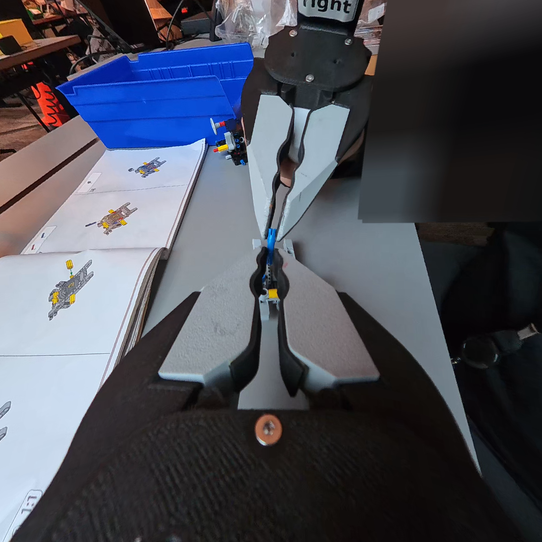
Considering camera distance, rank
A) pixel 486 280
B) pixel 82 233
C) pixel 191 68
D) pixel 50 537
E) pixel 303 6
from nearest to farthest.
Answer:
pixel 50 537
pixel 303 6
pixel 486 280
pixel 82 233
pixel 191 68

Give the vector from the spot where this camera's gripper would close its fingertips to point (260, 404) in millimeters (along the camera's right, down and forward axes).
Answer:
(-7, 110, 10)

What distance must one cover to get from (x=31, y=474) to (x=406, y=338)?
0.275m

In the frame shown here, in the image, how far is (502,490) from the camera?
8.00 inches

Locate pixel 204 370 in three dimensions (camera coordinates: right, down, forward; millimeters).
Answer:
(-19, 29, 65)

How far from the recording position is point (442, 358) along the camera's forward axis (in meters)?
0.169

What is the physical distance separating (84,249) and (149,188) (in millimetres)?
126

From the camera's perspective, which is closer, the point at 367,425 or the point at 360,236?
the point at 367,425

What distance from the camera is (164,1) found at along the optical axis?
5.035ft

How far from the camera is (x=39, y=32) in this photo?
2.972m

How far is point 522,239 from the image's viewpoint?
20.5cm

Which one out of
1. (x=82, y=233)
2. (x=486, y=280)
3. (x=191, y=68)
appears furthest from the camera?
(x=191, y=68)

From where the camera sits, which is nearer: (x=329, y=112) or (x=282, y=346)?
(x=282, y=346)

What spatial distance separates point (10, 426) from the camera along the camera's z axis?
16.5 centimetres

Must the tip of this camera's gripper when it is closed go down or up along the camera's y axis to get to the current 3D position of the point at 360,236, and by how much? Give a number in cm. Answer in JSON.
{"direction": "up", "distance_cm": 2.3}

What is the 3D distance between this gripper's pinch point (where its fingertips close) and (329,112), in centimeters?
10.1

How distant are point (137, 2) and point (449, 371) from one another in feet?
3.884

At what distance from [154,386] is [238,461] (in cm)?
3.1

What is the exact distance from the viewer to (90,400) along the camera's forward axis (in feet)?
0.551

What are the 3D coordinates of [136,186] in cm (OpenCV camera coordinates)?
(-20.7, -12.9, 34.9)

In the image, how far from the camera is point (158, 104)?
366mm

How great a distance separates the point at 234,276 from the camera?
0.343 ft

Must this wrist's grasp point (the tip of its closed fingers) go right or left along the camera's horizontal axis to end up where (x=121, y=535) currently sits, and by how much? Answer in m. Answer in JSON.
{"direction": "left", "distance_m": 0.024}

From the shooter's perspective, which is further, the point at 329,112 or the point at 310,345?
the point at 329,112

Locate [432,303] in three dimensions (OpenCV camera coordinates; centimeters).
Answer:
(13.9, 2.8, 19.5)

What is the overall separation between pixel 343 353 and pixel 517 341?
0.209 m

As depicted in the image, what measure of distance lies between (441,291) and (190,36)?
1100mm
